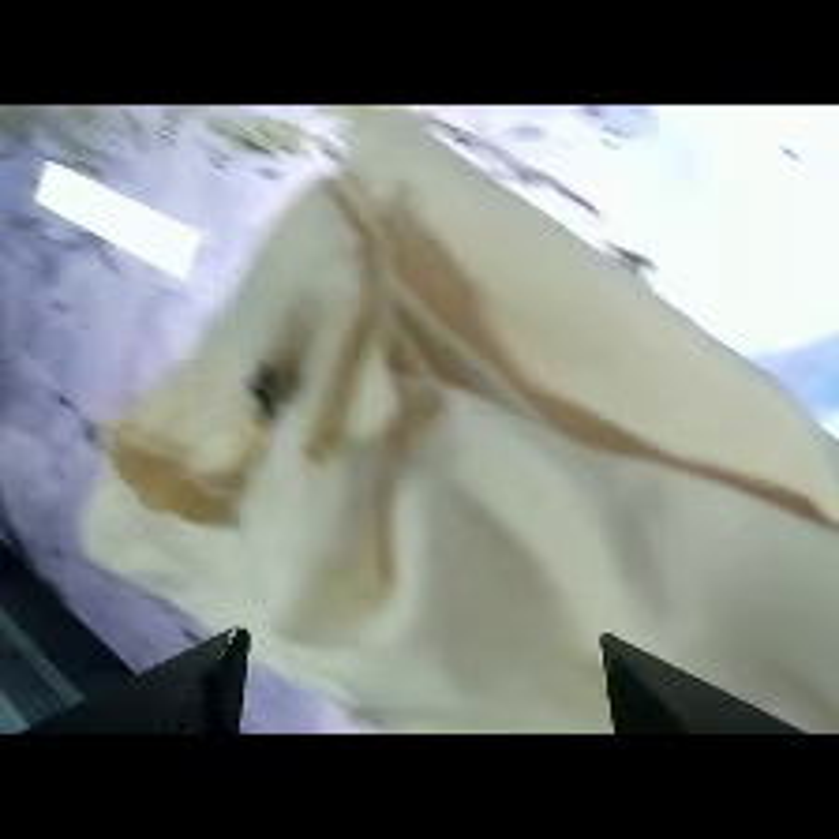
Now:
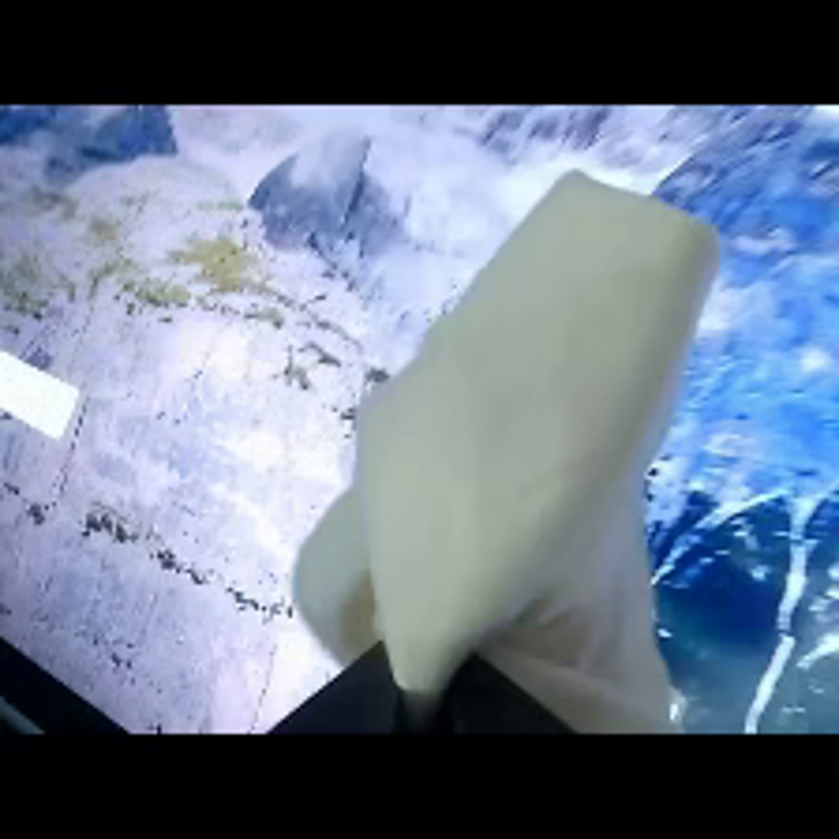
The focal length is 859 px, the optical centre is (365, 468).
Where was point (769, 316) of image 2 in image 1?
out of view
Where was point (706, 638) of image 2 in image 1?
out of view
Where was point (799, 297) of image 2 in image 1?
out of view
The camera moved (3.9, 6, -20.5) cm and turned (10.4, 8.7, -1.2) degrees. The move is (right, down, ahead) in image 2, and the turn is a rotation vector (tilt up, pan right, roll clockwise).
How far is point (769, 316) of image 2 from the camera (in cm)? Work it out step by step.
Match in image 1: out of view, so can't triangulate
Depth ≈ 41.2 cm
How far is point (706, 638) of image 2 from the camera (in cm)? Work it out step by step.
Match in image 1: out of view, so can't triangulate
Depth ≈ 41.5 cm
